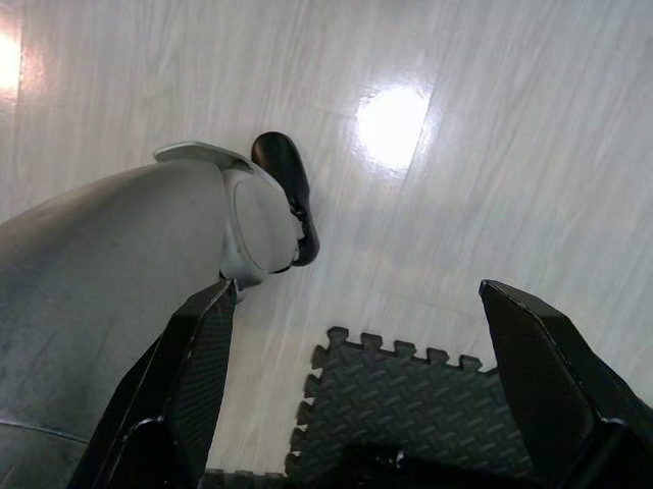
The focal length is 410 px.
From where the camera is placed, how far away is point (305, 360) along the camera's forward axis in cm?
70.8

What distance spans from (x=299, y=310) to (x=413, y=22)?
465mm

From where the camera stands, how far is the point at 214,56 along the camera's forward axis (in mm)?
583

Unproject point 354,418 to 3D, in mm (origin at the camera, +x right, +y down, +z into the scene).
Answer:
(51, 316, 724)

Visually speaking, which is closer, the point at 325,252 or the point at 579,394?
the point at 579,394

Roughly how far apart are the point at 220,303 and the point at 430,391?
2.244 feet

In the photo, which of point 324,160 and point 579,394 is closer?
point 579,394

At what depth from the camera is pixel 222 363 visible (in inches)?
3.80

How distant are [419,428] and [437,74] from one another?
0.58 meters

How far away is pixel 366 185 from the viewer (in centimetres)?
63.1

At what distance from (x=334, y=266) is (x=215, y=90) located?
1.047ft

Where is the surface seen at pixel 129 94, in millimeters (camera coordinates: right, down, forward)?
(-285, -209, 596)

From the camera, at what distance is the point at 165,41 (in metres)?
0.58

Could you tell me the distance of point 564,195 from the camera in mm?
641

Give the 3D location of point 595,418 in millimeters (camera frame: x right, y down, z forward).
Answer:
(43, 29, 66)

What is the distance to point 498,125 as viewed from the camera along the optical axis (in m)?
0.61

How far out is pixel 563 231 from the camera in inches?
25.78

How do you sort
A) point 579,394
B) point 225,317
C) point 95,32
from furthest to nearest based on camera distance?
point 95,32
point 225,317
point 579,394

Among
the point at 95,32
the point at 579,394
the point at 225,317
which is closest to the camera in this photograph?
the point at 579,394

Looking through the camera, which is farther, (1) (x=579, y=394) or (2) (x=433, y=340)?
(2) (x=433, y=340)

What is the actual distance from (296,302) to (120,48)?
0.45 metres

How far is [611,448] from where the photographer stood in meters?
0.07

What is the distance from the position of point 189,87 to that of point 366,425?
0.62m
